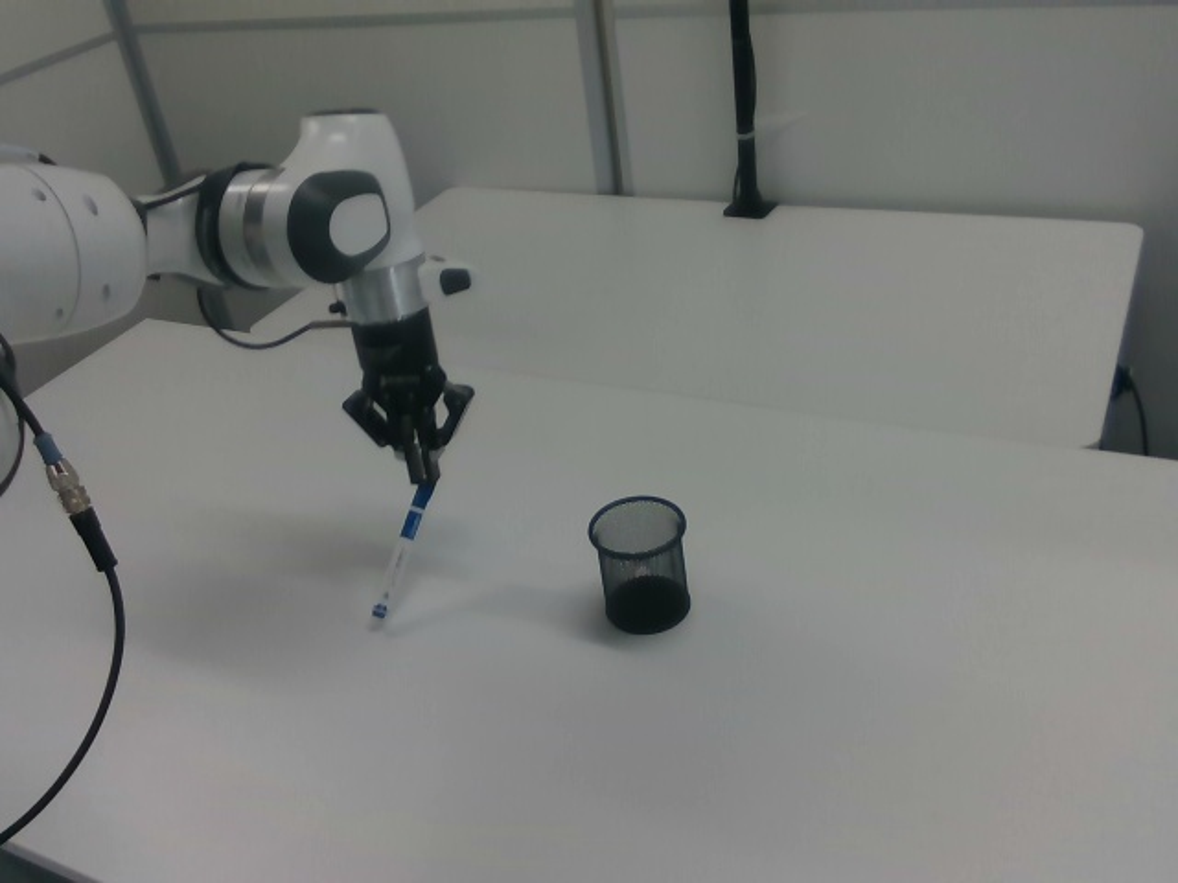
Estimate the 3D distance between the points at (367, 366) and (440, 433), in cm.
9.6
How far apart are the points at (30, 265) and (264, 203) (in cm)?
25.8
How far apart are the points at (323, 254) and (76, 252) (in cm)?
23.8
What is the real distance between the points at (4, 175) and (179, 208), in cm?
25.0
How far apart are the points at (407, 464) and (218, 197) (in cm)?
31.7
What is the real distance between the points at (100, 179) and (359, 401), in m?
0.399
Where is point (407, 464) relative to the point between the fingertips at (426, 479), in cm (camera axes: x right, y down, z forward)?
-1.6, -1.5, -1.6
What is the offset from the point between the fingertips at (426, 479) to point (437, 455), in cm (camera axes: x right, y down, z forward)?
1.4, -2.4, -2.1
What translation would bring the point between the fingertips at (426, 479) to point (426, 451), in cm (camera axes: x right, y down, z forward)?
0.4, -2.8, -2.5
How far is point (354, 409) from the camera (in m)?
1.088
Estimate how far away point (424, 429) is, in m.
1.075
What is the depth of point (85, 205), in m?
0.695
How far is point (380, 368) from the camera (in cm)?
103.2
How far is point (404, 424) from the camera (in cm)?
109.0
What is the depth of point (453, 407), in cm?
106.0
